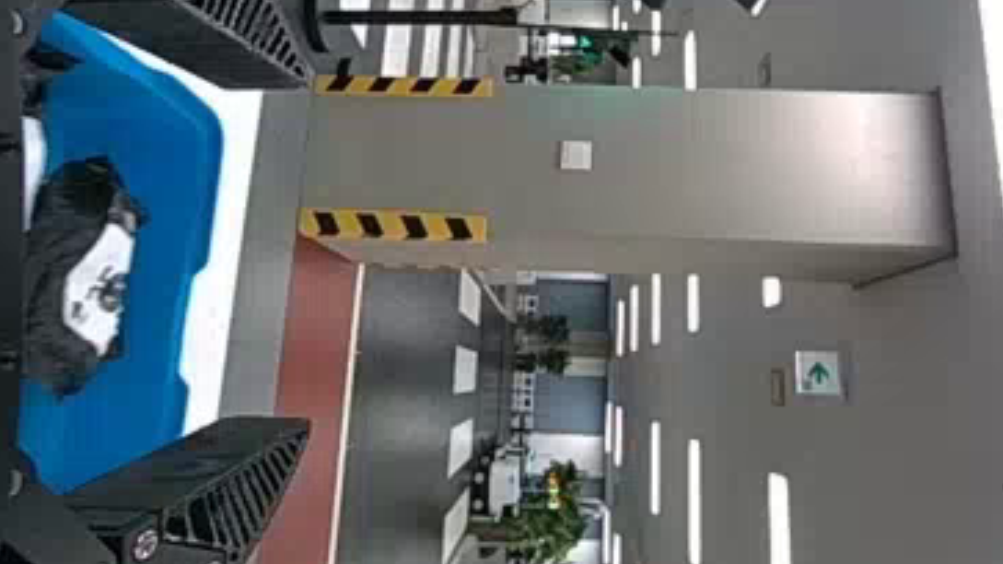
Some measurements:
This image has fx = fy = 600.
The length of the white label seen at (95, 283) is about 6.3 centimeters.
